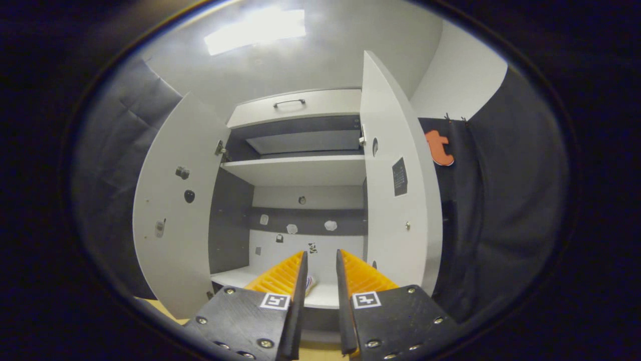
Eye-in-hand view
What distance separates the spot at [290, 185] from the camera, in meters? 0.652
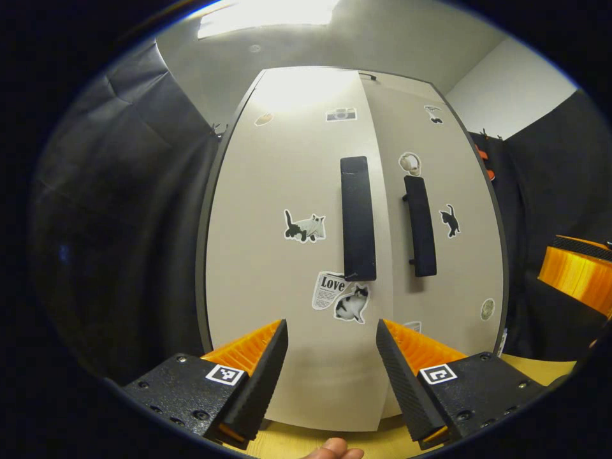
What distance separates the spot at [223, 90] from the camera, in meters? 0.914
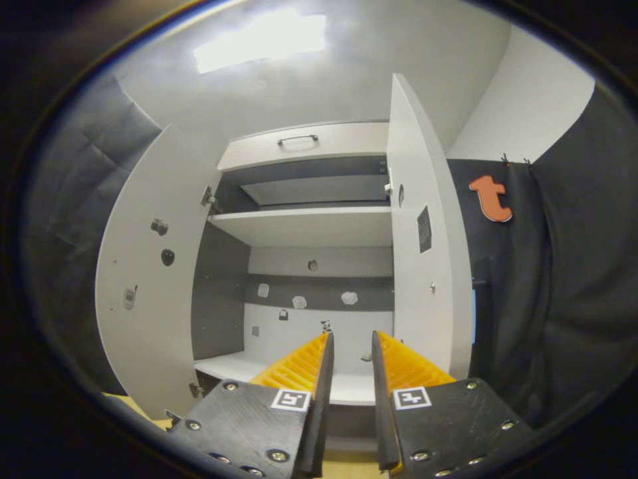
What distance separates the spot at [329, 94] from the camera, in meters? 1.453
